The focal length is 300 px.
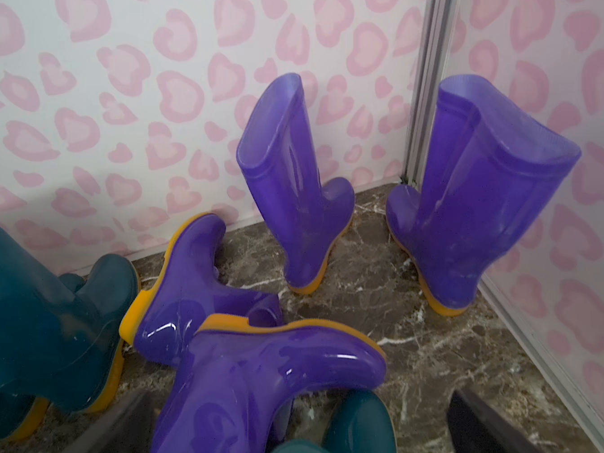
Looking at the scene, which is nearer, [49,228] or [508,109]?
[508,109]

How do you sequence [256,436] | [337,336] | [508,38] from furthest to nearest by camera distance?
[508,38] > [337,336] > [256,436]

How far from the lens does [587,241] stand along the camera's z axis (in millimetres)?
362

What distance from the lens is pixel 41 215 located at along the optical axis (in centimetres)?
52.1

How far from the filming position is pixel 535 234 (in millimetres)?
427

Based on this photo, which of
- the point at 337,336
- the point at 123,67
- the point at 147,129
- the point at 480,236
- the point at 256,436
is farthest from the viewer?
the point at 147,129

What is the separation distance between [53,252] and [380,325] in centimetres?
61.6

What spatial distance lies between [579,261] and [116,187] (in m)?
0.692

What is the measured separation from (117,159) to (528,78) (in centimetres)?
60.1

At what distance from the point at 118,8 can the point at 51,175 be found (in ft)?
0.883

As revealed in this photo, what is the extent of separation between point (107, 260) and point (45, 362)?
0.697 feet

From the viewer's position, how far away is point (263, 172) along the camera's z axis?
0.285 m

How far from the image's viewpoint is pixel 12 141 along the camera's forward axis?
438 millimetres

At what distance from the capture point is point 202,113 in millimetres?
487

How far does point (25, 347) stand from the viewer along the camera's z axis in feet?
1.058

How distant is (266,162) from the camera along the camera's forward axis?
28.0 cm

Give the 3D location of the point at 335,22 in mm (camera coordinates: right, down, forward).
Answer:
(50, -281, 454)

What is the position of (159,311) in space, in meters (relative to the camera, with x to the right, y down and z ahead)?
(-0.207, 0.116, 0.433)

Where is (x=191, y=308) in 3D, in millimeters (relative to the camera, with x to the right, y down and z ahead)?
(-161, 112, 434)

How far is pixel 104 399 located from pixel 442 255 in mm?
491

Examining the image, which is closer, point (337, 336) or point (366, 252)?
point (337, 336)

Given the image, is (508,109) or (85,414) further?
(85,414)

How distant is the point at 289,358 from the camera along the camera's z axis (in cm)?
33.1
